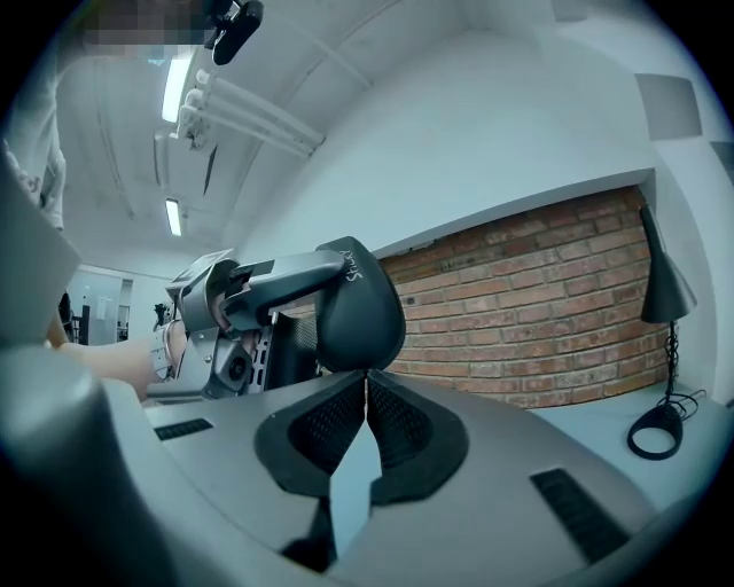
<question>Which object lies further away from the lens, the point at (236, 157) or the point at (461, 294)?</question>
<answer>point at (236, 157)</answer>
<question>Roughly how far is the point at (232, 243) from the point at (432, 312) in the actual scene? Answer in metres.</question>
<answer>3.97</answer>
<question>depth check: the point at (432, 312) beyond the point at (226, 236)?</question>
<answer>No</answer>
<question>In this picture, how far from the camera is the point at (518, 331)? Answer in metres.</question>
<answer>0.45</answer>
<question>I need to know: is the point at (319, 198) nearer the camera than the point at (232, 243) is?</question>
<answer>Yes</answer>
<question>Estimate the distance that separates the point at (319, 198) and the point at (236, 157). Answer in metres.</question>
<answer>1.70</answer>
<question>If you measured straight from the point at (518, 331) to the point at (461, 294) with a ruler, what would you get? Answer in metres.</question>
<answer>0.24</answer>
